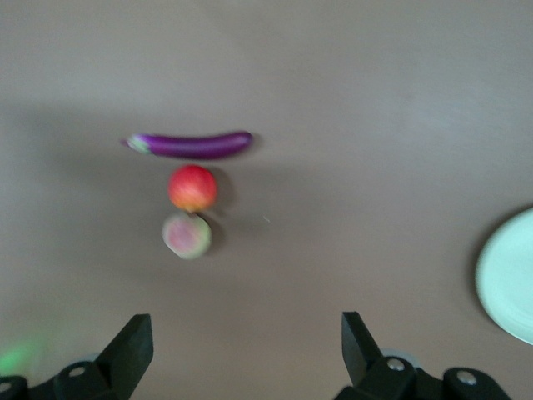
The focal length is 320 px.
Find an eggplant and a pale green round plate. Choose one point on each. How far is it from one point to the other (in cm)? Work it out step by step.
Eggplant: at (219, 146), depth ≈ 53.3 cm
Pale green round plate: at (504, 274), depth ≈ 48.6 cm
Gap in the image plane ≈ 48.4 cm
Depth gap = 53.3 - 48.6 = 4.7 cm
Straight-line distance = sqrt(gap in the image plane^2 + depth gap^2) = sqrt(48.4^2 + 4.7^2) = 48.6 cm
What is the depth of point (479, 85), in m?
0.460
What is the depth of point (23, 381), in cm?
9.9
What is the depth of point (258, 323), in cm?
61.0
